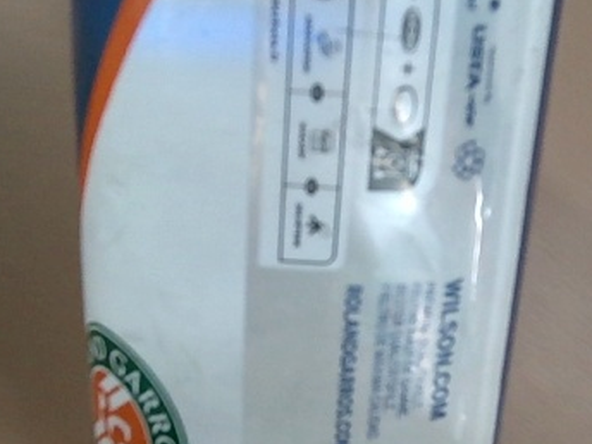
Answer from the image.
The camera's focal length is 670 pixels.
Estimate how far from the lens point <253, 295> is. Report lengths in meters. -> about 0.091 m
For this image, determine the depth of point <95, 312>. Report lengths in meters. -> about 0.100 m
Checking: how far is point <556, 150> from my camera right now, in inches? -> about 9.1 in
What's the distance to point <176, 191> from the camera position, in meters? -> about 0.089 m
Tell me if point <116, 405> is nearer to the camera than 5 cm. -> no
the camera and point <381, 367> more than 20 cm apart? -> no
